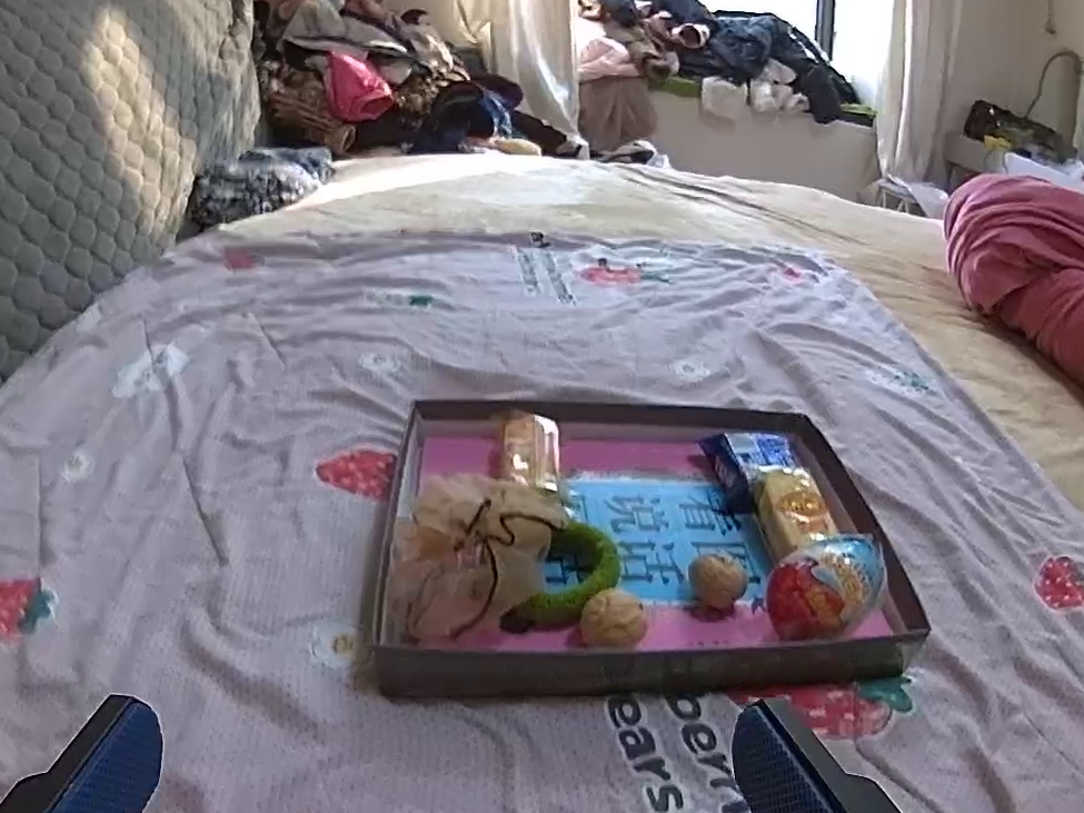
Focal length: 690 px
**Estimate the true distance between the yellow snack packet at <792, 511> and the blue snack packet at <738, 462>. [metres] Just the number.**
0.064

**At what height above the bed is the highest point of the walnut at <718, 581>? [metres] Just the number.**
0.019

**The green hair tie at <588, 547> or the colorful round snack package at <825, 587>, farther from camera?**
green hair tie

